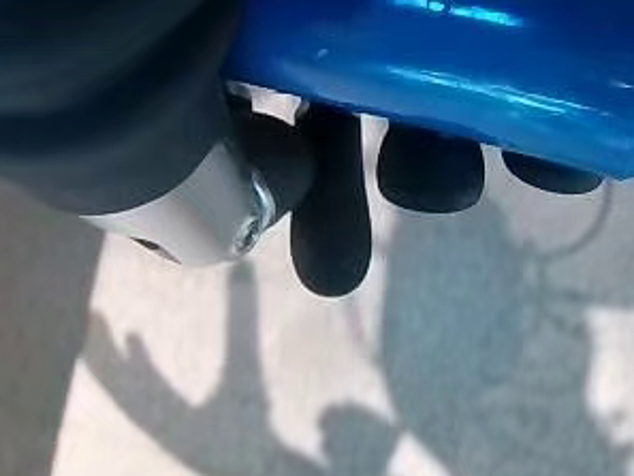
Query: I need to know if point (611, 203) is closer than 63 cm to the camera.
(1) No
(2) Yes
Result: 2
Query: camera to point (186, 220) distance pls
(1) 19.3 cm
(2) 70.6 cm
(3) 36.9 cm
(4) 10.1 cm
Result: 4
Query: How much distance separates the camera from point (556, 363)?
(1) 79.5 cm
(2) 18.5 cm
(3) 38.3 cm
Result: 3
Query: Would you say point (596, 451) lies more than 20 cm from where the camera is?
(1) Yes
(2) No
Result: 1
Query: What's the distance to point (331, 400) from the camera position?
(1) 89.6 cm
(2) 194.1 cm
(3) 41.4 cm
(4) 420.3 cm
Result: 3
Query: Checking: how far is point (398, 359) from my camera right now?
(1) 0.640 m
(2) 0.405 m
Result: 2
